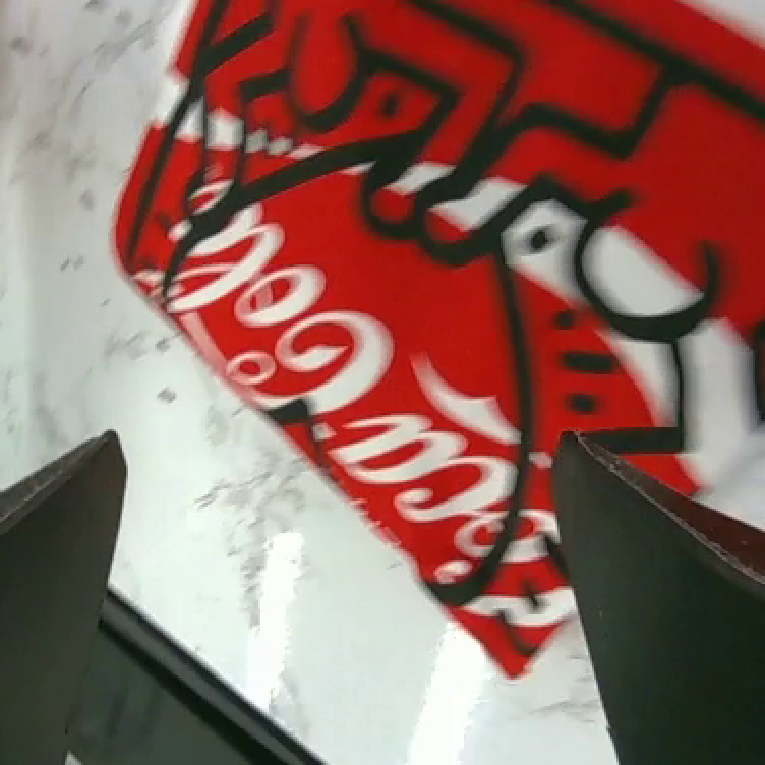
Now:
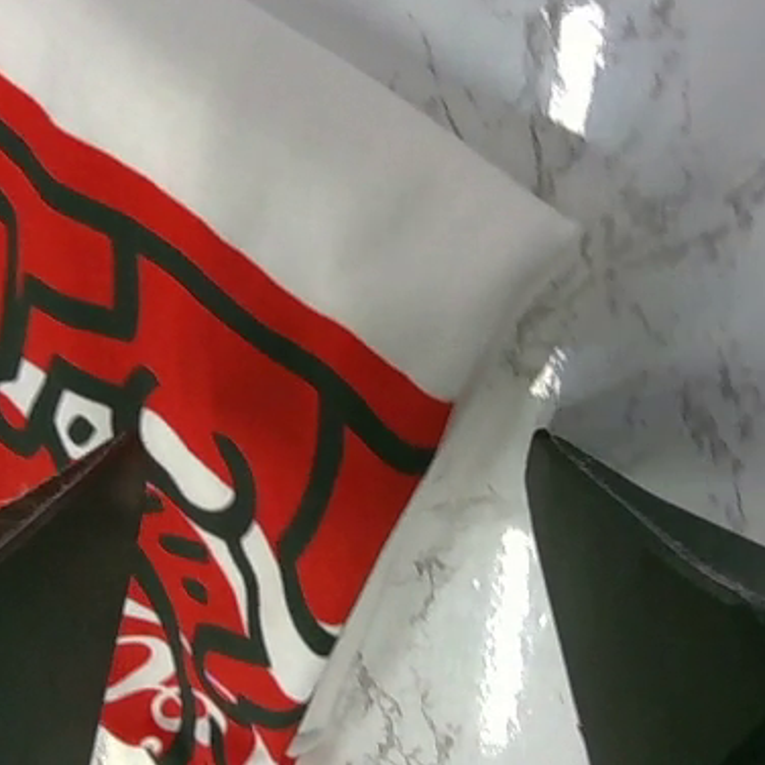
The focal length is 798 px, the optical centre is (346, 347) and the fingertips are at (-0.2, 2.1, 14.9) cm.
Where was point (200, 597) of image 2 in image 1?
[586, 408]
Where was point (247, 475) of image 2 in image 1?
[722, 276]
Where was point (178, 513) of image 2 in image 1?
[591, 329]
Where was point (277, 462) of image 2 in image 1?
out of view
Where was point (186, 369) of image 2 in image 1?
[686, 186]
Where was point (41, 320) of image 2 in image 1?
[534, 141]
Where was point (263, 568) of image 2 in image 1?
[712, 359]
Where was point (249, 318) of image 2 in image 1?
out of view
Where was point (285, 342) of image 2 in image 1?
out of view
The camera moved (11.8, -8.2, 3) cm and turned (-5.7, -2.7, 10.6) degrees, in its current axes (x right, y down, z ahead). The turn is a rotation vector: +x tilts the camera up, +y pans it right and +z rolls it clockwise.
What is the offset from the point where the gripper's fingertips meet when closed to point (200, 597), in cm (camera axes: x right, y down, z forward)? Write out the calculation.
Same point in image 1: (586, 408)
Lens distortion: small
Corrected for the turn = (586, 408) rotated by (5.7, 2.7, -10.6) degrees = (627, 280)
Shift in x = 627 - 200 = 427 px
Pixels from centre = 627 - 346 = 281 px
Depth = (focal length × move right - pixels from centre × move ahead) / shift = (798 × 11.8 - 281 × 3) / 427 = (9416.4 - 843) / 427 = 8573.4 / 427 = 20.1 cm
Right of the camera = (x - centre x) × depth / focal length = (200 - 346) × 20.1 / 798 = -3.7 cm
Down from the camera = (y - centre y) × depth / focal length = (597 - 347) × 20.1 / 798 = 6.3 cm
Offset = (right, down, depth) - fingertips = (-3.7, 6.3, 20.1) - (-0.2, 2.1, 14.9) = (-3.5, 4.2, 5.2) cm
Would the fingertips close on that exact spot? no
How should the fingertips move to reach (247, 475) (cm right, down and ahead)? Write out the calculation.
Same point in image 1: (722, 276)
Lens distortion: small
Corrected for the turn = (722, 276) rotated by (5.7, 2.7, -10.6) degrees = (748, 118)
Shift in x = 748 - 247 = 501 px
Pixels from centre = 748 - 346 = 402 px
Depth = (focal length × move right - pixels from centre × move ahead) / shift = (798 × 11.8 - 402 × 3) / 501 = (9416.4 - 1206) / 501 = 8210.4 / 501 = 16.4 cm
Right of the camera = (x - centre x) × depth / focal length = (247 - 346) × 16.4 / 798 = -2.0 cm
Down from the camera = (y - centre y) × depth / focal length = (475 - 347) × 16.4 / 798 = 2.6 cm
Offset = (right, down, depth) - fingertips = (-2.0, 2.6, 16.4) - (-0.2, 2.1, 14.9) = (-1.8, 0.5, 1.5) cm
Would the fingertips close on that exact spot? maybe
